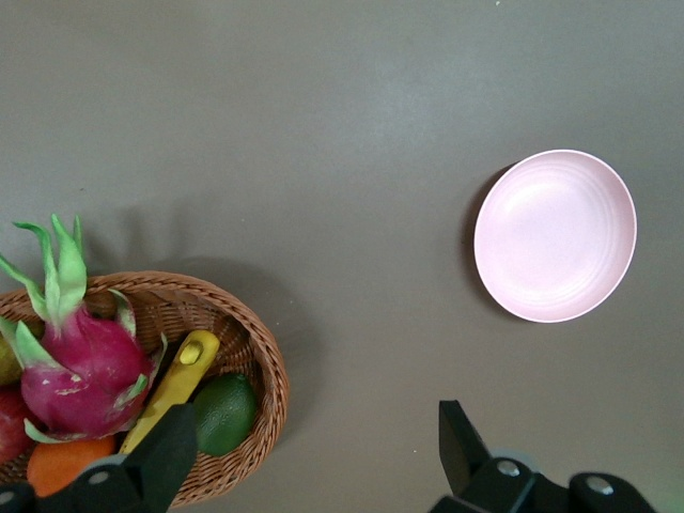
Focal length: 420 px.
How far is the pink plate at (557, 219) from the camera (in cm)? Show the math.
True size ≈ 19.7 cm
Edge pixels: (555, 150), (555, 321)
Size in pixels = 321 − 150 = 171 px
Distance from the camera = focal length × true size ÷ size in pixels = 420 × 19.7 ÷ 171 = 48.4 cm
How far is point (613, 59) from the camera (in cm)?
46.3
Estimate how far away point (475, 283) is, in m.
0.48
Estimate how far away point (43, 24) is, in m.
0.40
